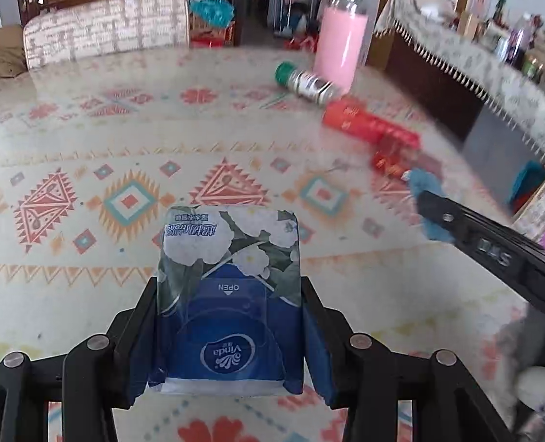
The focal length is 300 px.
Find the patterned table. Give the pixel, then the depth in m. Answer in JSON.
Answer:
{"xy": [85, 155], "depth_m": 0.284}

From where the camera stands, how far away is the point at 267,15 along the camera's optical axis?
3355mm

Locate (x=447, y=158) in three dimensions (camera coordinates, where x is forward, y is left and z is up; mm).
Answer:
(393, -270, 90)

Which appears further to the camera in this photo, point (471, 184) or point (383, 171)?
point (471, 184)

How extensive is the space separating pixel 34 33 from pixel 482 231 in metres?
0.834

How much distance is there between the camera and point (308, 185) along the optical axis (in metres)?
0.300

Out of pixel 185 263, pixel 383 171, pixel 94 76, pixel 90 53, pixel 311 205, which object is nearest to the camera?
pixel 185 263

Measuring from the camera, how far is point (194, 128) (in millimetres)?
341

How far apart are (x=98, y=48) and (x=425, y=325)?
0.766 meters

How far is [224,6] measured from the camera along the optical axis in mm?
1937

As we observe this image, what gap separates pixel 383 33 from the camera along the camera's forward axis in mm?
1443

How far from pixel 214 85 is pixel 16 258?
36.9cm

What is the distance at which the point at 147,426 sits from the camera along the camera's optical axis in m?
0.139

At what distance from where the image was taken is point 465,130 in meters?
1.529

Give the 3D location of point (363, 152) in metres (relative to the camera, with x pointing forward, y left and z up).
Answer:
(0.357, -0.116, 0.084)

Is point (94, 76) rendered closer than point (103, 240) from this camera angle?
No

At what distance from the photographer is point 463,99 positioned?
132.5 cm

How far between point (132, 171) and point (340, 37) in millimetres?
351
